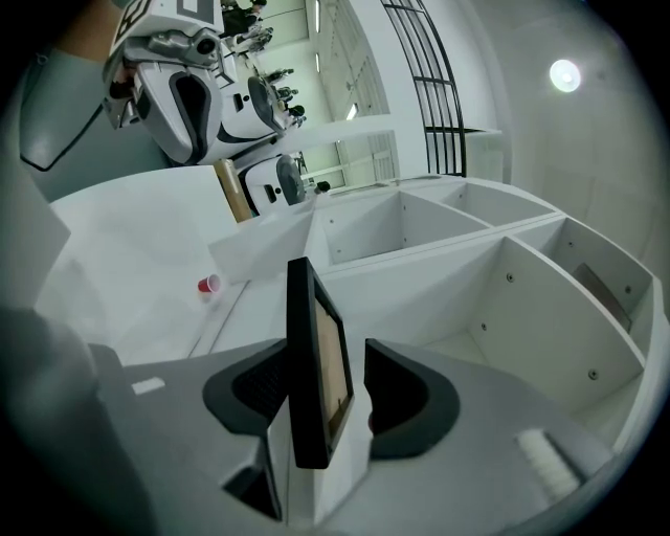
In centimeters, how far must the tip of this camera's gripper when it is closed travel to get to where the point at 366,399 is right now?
25.3

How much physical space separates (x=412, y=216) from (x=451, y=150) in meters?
2.59

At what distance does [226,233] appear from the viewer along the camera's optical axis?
73.1 centimetres

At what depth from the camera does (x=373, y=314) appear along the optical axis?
0.23m

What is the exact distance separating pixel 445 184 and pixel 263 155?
1.81 m

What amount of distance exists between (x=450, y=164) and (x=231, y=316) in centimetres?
314.5

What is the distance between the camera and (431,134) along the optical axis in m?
1.71

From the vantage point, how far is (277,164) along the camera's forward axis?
1.15 meters

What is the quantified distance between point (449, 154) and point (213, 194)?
298.2 centimetres

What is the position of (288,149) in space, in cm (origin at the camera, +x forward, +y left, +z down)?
(159.6, 53.2, -136.4)

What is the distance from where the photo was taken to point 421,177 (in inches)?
26.73

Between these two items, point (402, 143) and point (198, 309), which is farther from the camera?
point (402, 143)

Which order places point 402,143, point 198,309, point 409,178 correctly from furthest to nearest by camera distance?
point 402,143
point 409,178
point 198,309

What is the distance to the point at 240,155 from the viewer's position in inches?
55.32

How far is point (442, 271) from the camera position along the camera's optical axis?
197 mm

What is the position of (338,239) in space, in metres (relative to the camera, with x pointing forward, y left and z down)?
(0.606, -0.020, -0.098)

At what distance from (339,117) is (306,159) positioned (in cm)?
212.5

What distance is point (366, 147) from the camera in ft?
9.00

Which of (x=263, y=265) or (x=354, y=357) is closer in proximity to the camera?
(x=354, y=357)

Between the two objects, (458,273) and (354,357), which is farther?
(354,357)

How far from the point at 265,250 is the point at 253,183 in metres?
0.92

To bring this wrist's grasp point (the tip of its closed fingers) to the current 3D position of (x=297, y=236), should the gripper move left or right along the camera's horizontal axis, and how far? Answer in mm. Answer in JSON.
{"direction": "left", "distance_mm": 129}

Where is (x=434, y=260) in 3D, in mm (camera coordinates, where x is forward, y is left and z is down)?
(187, -132, -6)

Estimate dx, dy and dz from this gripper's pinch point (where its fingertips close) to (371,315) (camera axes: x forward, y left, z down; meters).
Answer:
(0.127, -0.065, 0.025)

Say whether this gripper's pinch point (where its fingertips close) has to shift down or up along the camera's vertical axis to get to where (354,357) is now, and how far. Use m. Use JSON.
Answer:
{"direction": "down", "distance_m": 0.142}

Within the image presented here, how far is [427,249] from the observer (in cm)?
19.8

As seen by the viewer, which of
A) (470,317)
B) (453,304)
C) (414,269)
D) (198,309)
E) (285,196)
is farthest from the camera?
(285,196)
